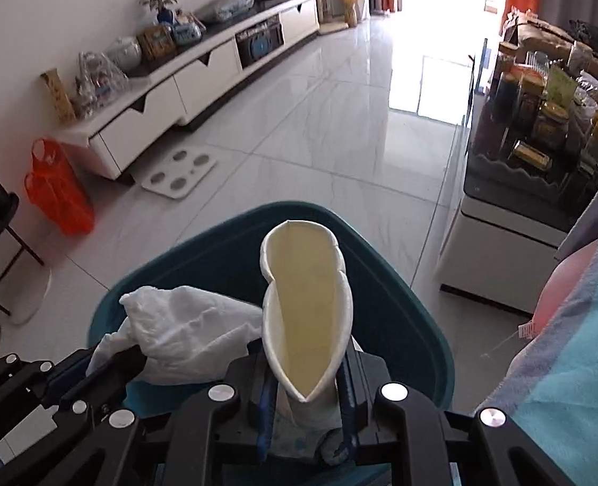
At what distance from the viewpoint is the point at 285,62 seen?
2.059 meters

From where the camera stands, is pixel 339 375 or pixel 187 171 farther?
pixel 187 171

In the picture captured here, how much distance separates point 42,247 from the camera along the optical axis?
1.208 meters

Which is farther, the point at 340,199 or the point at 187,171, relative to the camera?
the point at 187,171

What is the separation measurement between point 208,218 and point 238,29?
120.5cm

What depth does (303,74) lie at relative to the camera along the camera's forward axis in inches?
75.03

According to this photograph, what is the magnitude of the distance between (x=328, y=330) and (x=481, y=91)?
1.209m

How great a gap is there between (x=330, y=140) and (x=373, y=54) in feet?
3.918

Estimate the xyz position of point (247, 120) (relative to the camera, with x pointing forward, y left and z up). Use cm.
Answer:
(159.2, 26.7, 63.4)

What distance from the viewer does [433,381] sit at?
6.83 inches

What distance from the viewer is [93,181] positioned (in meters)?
1.384

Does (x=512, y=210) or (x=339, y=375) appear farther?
(x=512, y=210)

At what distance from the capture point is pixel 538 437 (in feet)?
0.289

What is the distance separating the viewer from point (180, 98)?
4.600 ft

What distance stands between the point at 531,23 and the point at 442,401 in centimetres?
272.6

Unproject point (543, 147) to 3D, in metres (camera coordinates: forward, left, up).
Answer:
(0.664, -0.650, 0.261)

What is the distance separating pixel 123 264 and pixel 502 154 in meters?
1.271

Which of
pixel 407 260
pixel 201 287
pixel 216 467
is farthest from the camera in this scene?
pixel 407 260

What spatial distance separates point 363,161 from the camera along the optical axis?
52.03 inches

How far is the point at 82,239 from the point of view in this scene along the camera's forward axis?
1.198m

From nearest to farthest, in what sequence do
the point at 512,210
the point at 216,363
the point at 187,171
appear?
1. the point at 216,363
2. the point at 512,210
3. the point at 187,171

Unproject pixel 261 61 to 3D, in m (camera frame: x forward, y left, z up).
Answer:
(1.857, 0.246, 1.170)

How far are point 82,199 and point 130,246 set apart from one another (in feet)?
1.150
